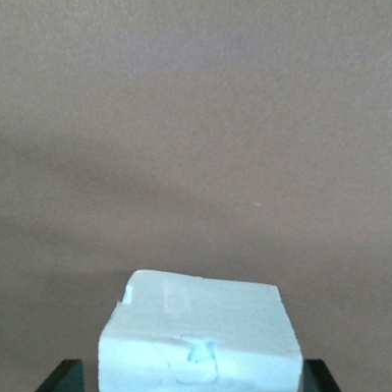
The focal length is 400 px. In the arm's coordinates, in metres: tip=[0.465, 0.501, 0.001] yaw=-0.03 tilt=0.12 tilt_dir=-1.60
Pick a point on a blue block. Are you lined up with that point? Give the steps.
Blue block: pixel (199, 381)
Where the gripper would land: (185, 379)
Offset right in the image ≈ 0.007 m
Offset up in the image ≈ 0.025 m
Image right, in the arm's axes = (cos(yaw), sin(yaw)) = (cos(-0.03), sin(-0.03)) = (1.000, -0.030)
Image up, in the arm's axes = (-sin(yaw), cos(yaw)) = (0.030, 1.000)
Move = offset right × image right + offset up × image up = 0.007 × (1.000, -0.030) + 0.025 × (0.030, 1.000) = (0.008, 0.025) m
Target = tip + move = (0.465, 0.501) + (0.008, 0.025) = (0.473, 0.526) m
Distance to move = √(0.008² + 0.025²) = 0.026 m
Lined up (within 0.02 m)? 0.026 ≥ 0.02, so no
